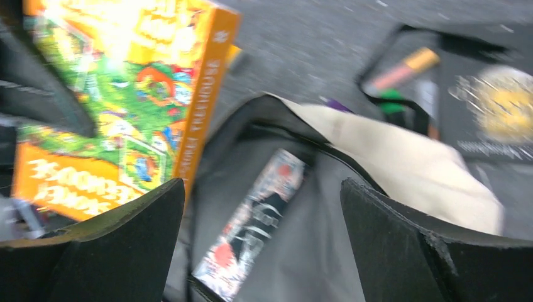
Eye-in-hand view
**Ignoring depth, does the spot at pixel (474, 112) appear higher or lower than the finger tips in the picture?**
higher

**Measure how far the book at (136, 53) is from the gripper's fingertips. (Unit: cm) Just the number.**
10.8

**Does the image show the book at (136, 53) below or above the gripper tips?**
above

